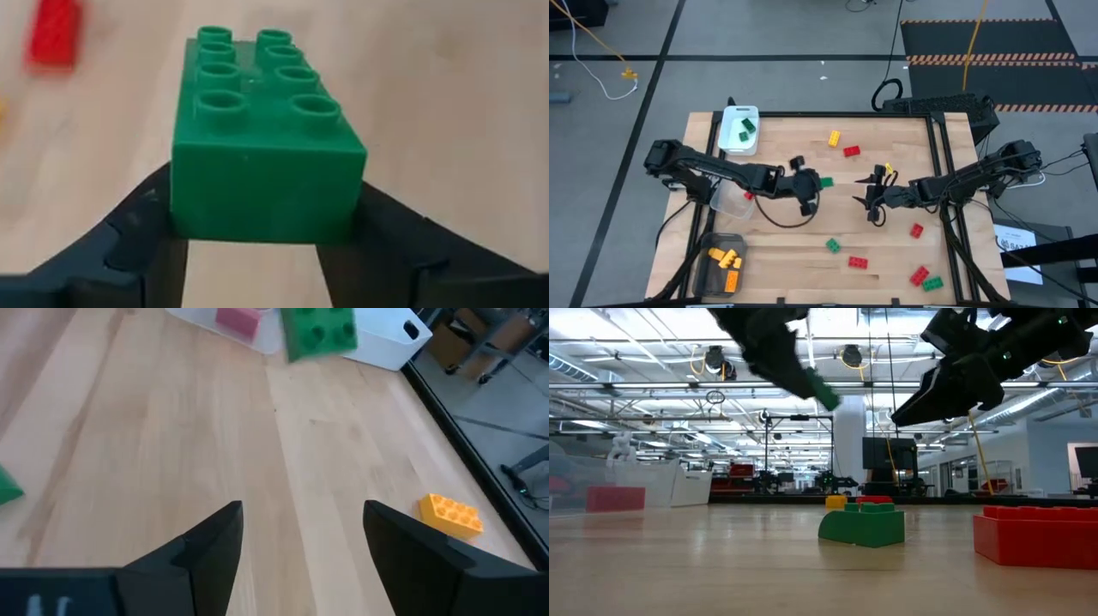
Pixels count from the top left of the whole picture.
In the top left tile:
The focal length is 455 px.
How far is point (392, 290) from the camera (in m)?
0.07
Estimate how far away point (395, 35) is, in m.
0.29
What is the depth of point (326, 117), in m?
0.08
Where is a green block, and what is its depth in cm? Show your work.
Location: (269, 139)
Edges: (174, 132), (360, 140)
Span in pixels = sqrt((360 - 174)^2 + (140 - 132)^2) = 186 px
Actual span ≈ 3.1 cm
Distance from the camera = focal length * actual span / span in pixels = 455 * 3.1 / 186 = 7.6 cm
